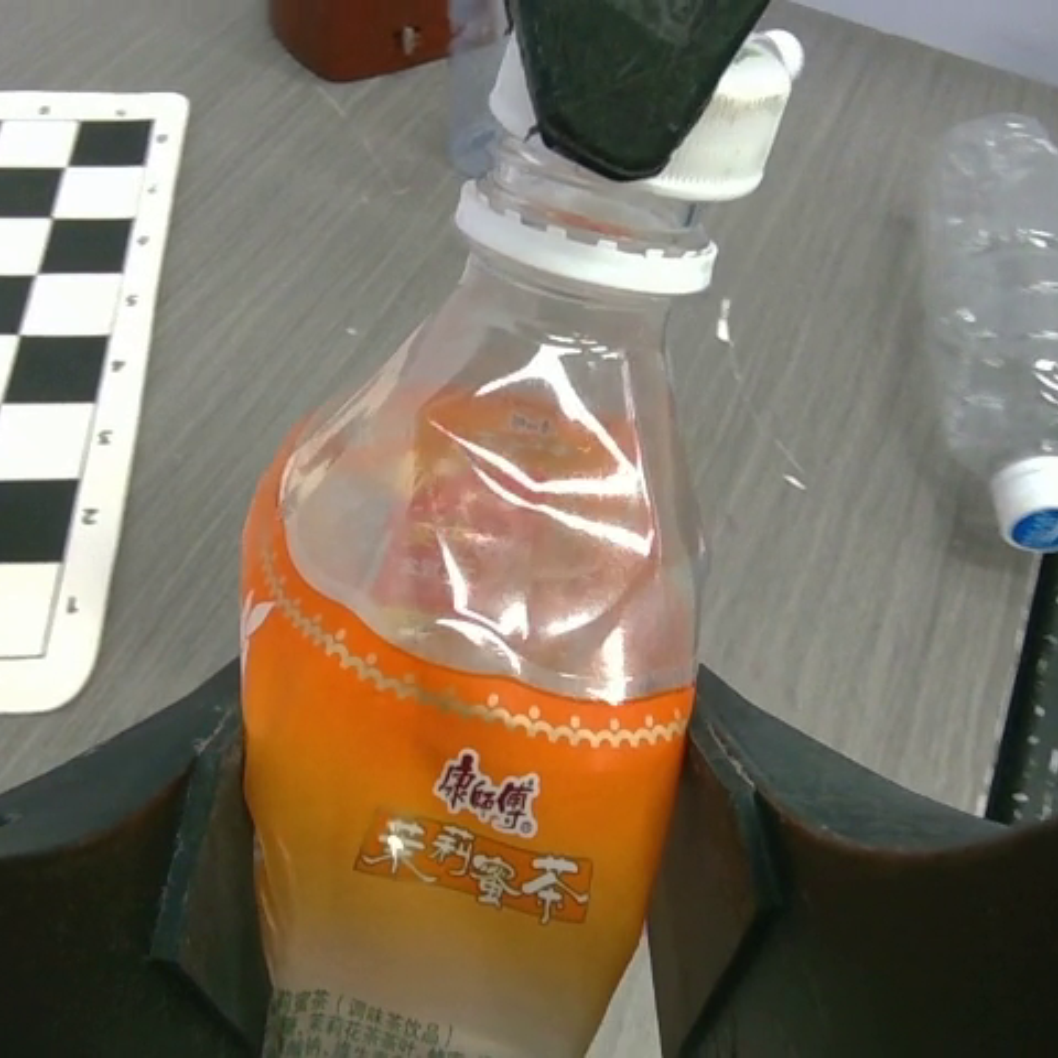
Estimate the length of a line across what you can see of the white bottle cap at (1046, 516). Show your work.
Physical span ≈ 3.6 cm
Edges: (1037, 456), (1052, 552)
Apparent span = √((1052 − 1037)² + (552 − 456)²) = 97 px
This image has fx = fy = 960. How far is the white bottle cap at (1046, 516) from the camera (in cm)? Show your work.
Depth = focal length × physical span ÷ apparent span = 960 × 3.6 ÷ 97 = 35.6 cm
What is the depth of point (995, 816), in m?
0.31
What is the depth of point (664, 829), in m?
0.10
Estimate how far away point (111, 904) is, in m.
0.07
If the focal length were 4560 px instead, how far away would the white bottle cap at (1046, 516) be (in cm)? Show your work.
Depth = focal length × physical span ÷ apparent span = 4560 × 3.6 ÷ 97 = 169.2 cm
